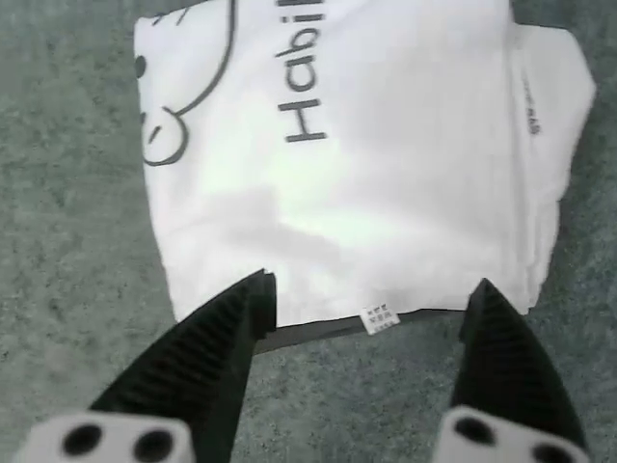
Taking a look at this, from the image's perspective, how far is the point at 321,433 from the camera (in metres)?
0.27

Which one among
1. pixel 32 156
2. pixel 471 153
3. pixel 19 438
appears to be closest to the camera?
pixel 471 153

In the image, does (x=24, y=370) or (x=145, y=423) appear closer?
(x=145, y=423)

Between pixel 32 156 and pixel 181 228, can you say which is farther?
pixel 32 156

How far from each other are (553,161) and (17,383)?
0.30 m

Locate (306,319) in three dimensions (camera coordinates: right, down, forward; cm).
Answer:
(0.1, 3.9, 18.4)

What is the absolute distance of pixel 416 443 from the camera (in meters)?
0.27

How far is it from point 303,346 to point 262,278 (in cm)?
13.5

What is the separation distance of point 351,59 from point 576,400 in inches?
9.37

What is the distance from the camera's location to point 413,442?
0.27 metres

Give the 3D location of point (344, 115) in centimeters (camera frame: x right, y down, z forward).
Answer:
(1.6, -4.3, 17.1)

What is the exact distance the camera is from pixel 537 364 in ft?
0.31

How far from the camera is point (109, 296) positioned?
0.817 feet

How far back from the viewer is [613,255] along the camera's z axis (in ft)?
0.79

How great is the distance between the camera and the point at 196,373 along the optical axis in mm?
92

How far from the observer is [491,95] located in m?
0.16

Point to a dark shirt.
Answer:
(318, 331)

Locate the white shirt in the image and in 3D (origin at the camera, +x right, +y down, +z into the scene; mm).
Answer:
(347, 164), at (18, -25, 172)

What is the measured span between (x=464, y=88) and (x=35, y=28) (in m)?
0.21
